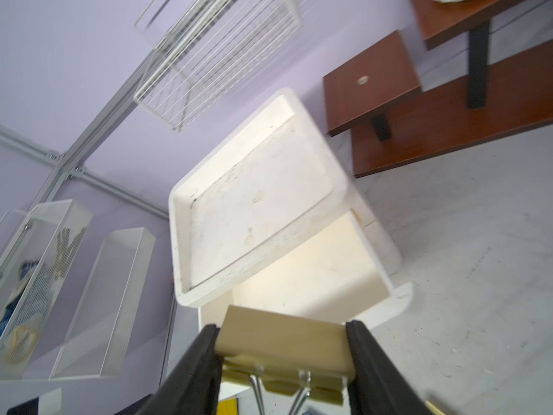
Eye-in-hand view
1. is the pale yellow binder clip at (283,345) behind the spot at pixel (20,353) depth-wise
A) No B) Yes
A
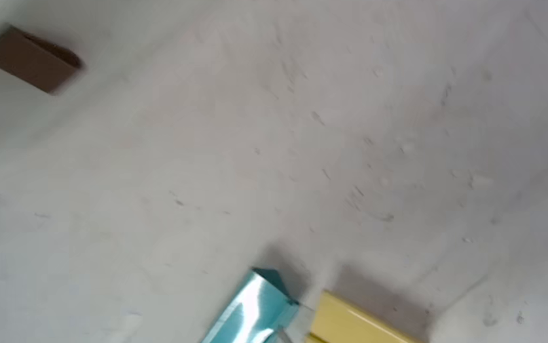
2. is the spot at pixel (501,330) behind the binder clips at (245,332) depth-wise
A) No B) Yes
A
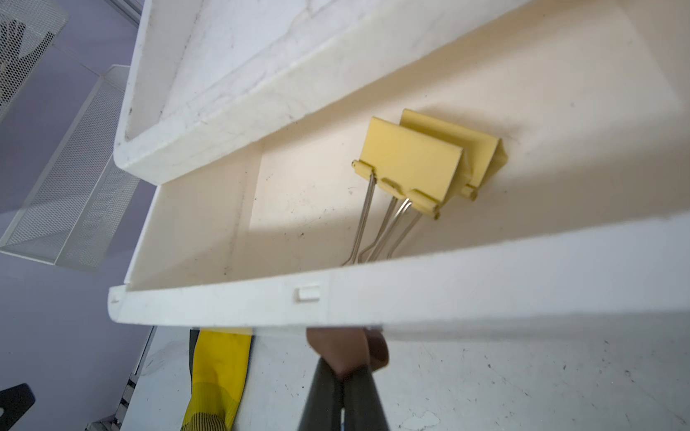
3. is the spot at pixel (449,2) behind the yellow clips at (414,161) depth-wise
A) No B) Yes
A
